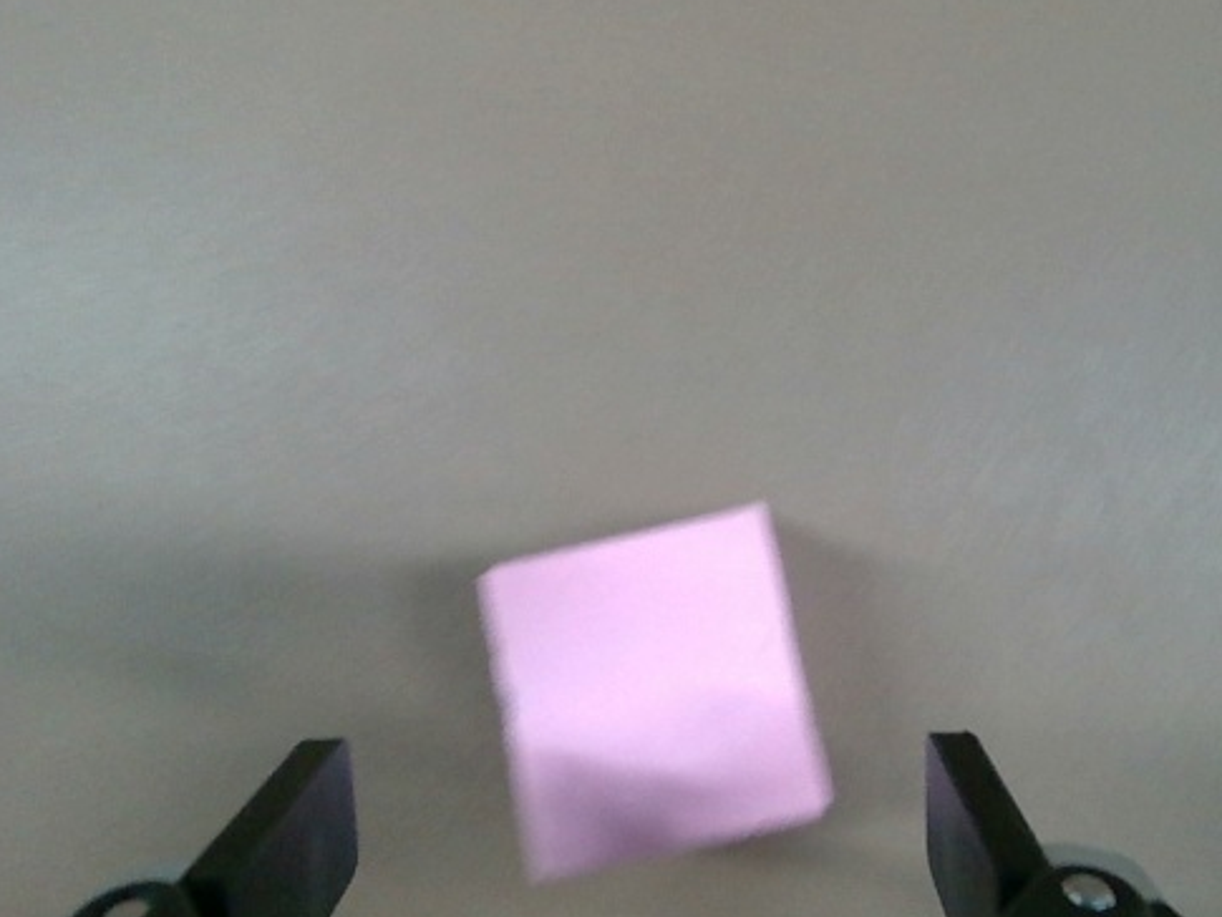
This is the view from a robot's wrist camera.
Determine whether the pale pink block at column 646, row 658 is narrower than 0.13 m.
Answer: Yes.
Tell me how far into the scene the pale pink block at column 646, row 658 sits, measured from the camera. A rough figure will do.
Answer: ~0.20 m.
